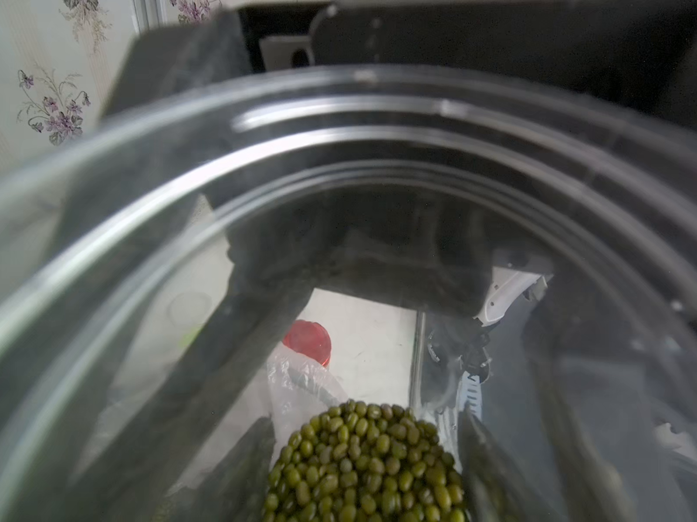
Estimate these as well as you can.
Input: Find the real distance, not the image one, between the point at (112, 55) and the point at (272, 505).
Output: I'd say 81.0 cm.
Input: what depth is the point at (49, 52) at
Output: It's roughly 50.5 cm from the lens.
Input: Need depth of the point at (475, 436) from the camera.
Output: I'd estimate 6.9 cm.
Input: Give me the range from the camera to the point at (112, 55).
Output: Somewhere near 59.6 cm.
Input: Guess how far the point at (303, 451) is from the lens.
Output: 7.5 cm, roughly.
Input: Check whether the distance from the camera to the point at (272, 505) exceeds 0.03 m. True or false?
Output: True.
